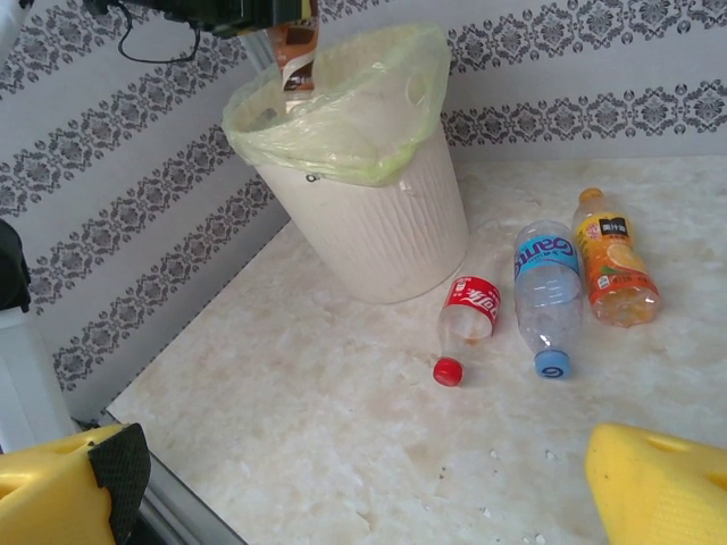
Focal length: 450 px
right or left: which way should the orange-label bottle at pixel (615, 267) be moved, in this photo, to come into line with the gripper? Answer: Left
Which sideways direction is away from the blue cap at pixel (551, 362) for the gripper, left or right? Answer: Left
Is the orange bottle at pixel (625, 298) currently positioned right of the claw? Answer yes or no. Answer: Yes
